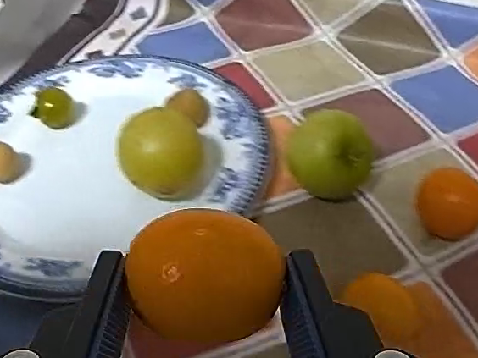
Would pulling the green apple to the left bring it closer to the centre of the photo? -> yes
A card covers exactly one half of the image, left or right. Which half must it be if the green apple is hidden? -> right
